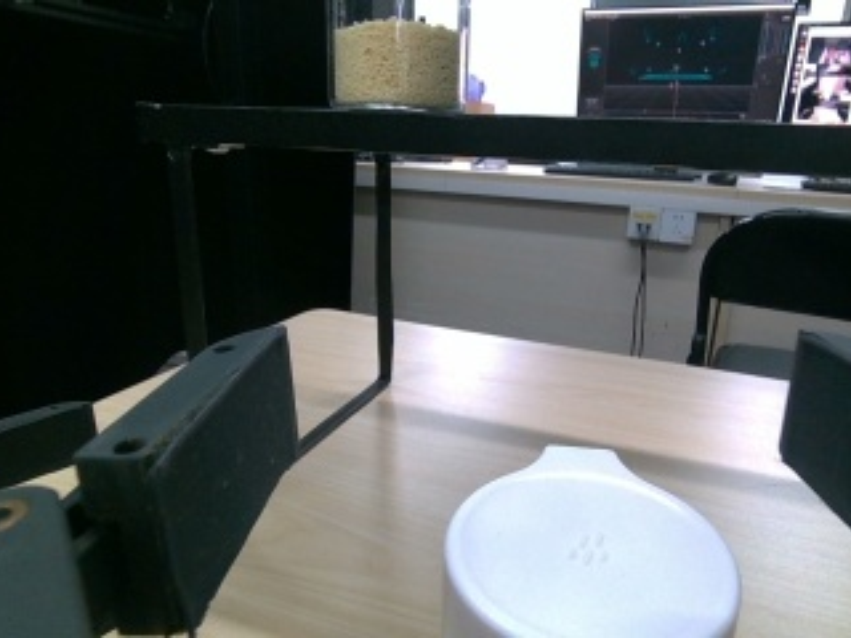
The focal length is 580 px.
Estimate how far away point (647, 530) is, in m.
0.125
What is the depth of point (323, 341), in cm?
59.4
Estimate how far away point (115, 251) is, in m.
1.328
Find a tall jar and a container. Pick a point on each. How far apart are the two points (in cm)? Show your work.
Tall jar: pixel (397, 38), depth: about 21.9 cm
Container: pixel (583, 556), depth: about 11.7 cm
Gap in the image plane: about 16.4 cm
Depth gap = 21.9 - 11.7 = 10.2 cm
Straight-line distance = sqrt(gap in the image plane^2 + depth gap^2) = sqrt(16.4^2 + 10.2^2) = 19.3 cm
